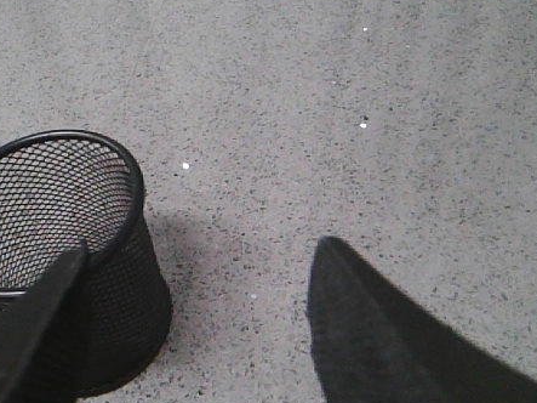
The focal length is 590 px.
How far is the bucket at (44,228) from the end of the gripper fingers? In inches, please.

It's 8.5 in.

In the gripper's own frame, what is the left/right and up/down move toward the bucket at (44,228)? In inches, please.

Move the gripper 3.2 in left and 3.6 in down.

